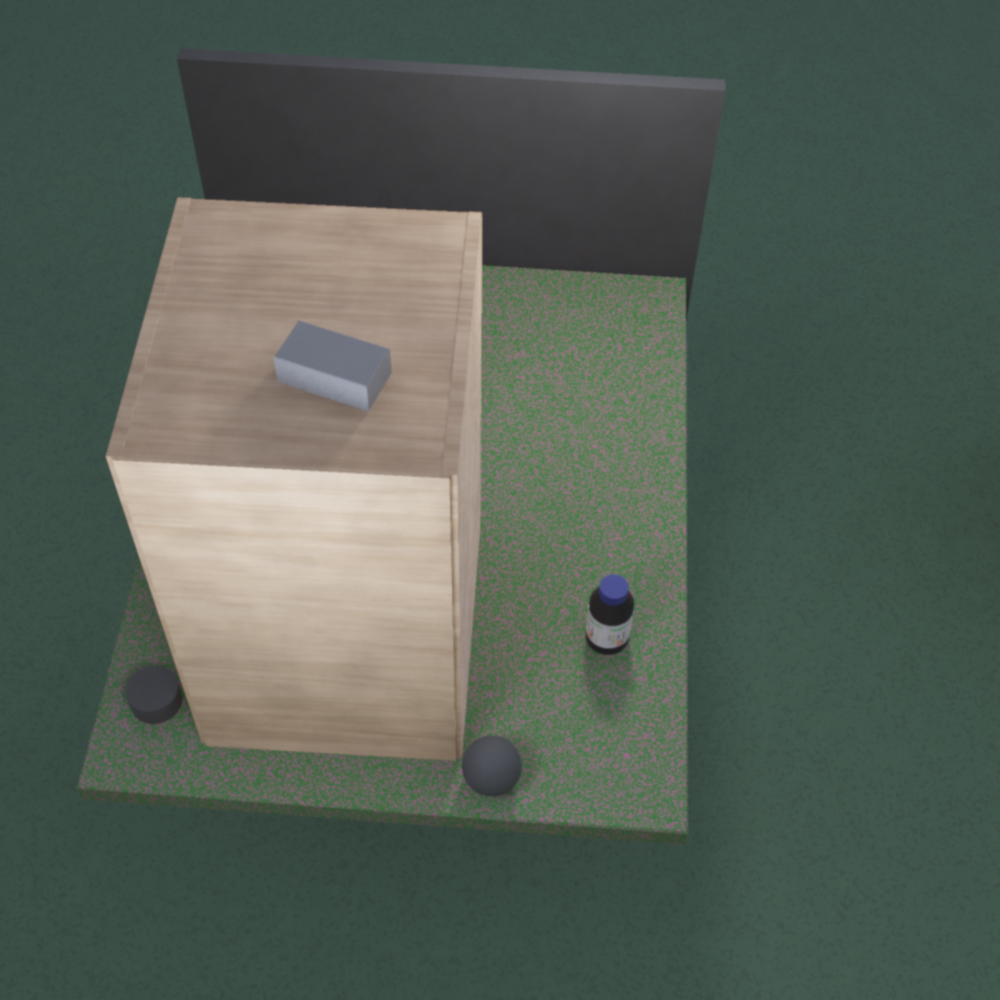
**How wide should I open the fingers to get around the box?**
0.05 m

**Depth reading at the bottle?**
1.50 m

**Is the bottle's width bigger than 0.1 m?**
Nope

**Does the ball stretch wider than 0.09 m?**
Nope

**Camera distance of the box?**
1.12 m

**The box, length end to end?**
0.09 m

